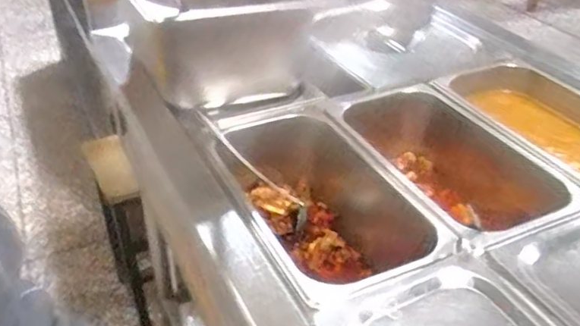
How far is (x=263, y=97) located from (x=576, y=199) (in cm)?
42.0

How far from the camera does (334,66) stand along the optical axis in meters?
0.944

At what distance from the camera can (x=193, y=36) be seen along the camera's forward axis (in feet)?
2.448

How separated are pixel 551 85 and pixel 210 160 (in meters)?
0.518

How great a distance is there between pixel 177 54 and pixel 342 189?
0.907 feet

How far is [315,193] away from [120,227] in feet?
2.192

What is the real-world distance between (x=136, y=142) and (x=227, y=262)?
59.9 cm

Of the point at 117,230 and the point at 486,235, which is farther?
the point at 117,230

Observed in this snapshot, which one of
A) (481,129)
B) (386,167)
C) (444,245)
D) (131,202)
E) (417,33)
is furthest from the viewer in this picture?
(131,202)

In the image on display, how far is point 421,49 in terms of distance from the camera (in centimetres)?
100.9

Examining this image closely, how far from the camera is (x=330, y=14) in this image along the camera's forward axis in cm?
112.8

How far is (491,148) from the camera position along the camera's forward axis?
802 mm

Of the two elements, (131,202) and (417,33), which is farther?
(131,202)

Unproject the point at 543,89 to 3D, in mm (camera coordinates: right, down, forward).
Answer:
(374, -109, 890)

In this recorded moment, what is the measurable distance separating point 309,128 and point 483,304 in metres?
0.363

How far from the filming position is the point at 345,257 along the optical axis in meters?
0.743

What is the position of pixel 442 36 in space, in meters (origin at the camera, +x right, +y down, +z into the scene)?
(0.268, -0.224, 1.062)

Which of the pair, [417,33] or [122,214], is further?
[122,214]

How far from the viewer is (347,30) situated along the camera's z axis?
109.2 cm

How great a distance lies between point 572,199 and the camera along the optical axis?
0.642 metres

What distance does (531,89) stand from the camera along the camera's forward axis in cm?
89.9

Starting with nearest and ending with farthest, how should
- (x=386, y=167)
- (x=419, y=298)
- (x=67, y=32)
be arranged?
(x=419, y=298) < (x=386, y=167) < (x=67, y=32)

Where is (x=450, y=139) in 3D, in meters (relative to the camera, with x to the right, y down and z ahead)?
(0.226, -0.033, 0.848)
